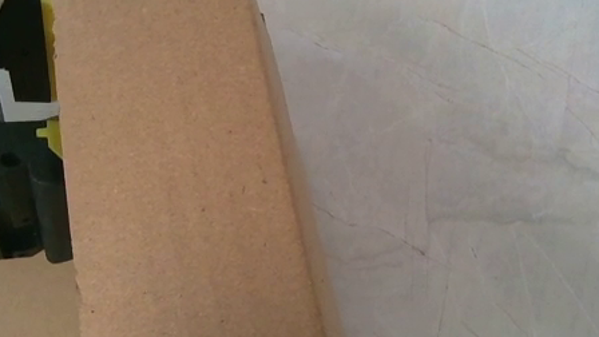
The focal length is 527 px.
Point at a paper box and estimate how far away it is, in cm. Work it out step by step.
Position in the image: (181, 198)
Edge pixels: (74, 248), (296, 201)
Apparent size = sqrt((296 - 74)^2 + (248 - 201)^2) = 227 px
Actual size: about 4.7 cm
Distance = focal length * actual size / apparent size = 527 * 4.7 / 227 = 10.9 cm
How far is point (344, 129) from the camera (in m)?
0.273
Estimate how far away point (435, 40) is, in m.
0.279
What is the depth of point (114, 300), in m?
0.105
